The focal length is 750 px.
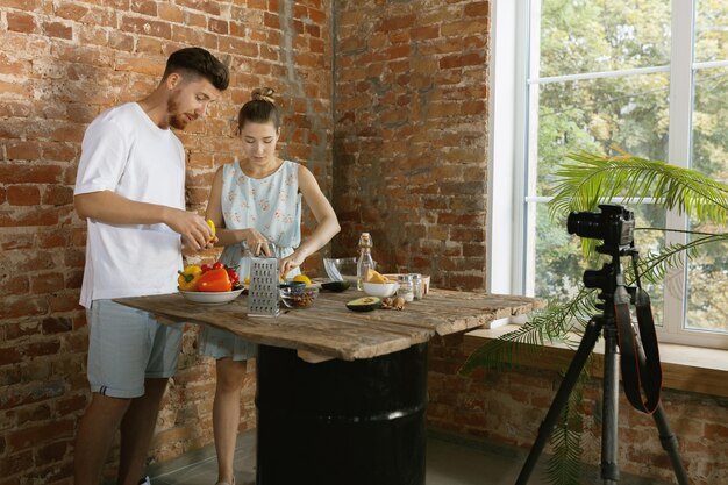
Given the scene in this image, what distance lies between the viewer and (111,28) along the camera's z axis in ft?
10.9

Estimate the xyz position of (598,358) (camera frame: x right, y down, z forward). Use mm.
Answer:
(1065, 529, 3410)

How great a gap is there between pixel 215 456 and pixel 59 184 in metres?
1.58

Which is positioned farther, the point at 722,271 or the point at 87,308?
the point at 722,271

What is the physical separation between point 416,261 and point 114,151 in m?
1.93

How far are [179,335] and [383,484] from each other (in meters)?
1.18

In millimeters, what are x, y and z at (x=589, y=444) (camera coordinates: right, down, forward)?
(1075, 966, 3582)

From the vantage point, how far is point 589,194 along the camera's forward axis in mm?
3283

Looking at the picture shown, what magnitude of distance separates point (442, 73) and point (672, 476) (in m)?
2.28

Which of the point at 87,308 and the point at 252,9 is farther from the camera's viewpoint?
the point at 252,9

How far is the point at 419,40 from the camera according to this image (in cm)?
414

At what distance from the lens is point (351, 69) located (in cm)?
445

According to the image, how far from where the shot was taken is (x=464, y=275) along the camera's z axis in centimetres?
403

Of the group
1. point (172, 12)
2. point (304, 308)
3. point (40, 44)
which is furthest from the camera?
point (172, 12)

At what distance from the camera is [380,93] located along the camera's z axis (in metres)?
4.32

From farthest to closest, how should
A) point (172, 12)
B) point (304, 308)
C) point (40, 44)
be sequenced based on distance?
1. point (172, 12)
2. point (40, 44)
3. point (304, 308)

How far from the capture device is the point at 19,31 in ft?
9.77

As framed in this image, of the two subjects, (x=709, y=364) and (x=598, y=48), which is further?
(x=598, y=48)

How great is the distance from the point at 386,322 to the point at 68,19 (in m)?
1.95

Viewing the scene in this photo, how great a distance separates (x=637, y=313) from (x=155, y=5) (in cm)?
253

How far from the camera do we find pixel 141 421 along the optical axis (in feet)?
10.2

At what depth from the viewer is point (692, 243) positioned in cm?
310

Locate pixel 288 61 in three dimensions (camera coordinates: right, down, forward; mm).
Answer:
(-425, -1028, 4250)
